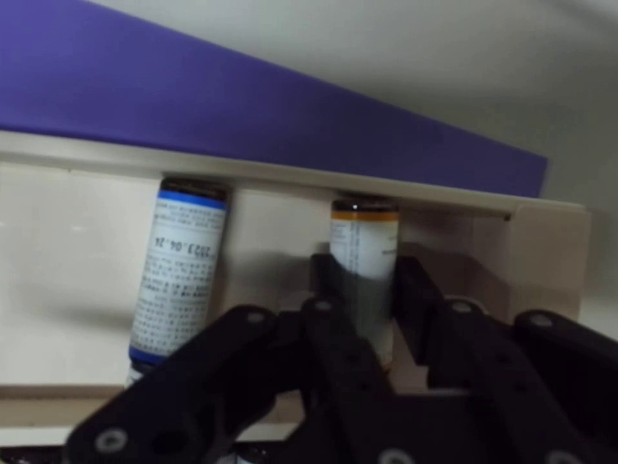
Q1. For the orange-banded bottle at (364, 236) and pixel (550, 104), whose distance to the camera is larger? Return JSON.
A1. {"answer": "pixel (550, 104)"}

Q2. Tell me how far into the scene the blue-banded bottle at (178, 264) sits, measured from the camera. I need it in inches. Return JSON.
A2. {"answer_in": 5.9}

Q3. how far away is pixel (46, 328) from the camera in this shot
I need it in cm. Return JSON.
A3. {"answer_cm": 16.1}

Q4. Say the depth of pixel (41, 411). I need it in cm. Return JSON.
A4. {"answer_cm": 15.2}

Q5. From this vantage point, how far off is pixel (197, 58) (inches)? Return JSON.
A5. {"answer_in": 6.8}

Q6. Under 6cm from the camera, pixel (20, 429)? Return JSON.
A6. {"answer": false}

